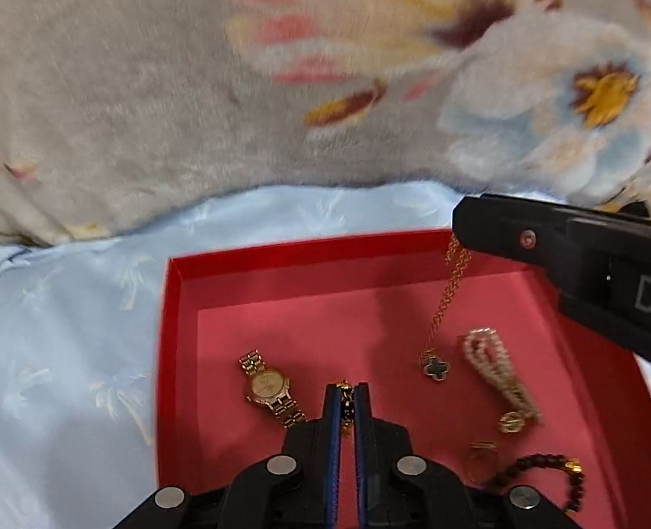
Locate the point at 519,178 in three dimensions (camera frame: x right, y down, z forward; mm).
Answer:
(164, -77, 276)

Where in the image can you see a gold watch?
(268,388)

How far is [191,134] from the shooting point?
0.230 meters

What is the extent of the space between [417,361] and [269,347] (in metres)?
0.084

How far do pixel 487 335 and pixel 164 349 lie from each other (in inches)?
6.71

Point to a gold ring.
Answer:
[482, 451]

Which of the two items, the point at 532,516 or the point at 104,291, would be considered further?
the point at 104,291

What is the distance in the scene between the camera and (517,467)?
15.2 cm

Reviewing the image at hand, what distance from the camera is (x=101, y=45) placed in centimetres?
15.9

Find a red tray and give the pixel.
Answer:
(177,365)

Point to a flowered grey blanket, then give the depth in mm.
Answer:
(168, 92), 199 mm

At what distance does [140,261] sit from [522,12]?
308 millimetres

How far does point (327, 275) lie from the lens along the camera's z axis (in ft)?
0.685

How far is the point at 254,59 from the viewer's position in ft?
0.622

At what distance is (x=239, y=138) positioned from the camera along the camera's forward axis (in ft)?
0.782

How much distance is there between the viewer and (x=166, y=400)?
0.451 ft

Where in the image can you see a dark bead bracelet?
[548,462]

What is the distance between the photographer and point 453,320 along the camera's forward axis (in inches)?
8.32

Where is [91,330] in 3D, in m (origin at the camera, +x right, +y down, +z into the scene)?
(-0.156, 0.040, 0.203)

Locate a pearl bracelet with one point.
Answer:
(494, 365)

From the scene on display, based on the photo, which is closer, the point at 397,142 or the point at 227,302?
the point at 227,302

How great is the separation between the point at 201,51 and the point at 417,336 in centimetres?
21.2

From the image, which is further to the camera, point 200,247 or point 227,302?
point 200,247
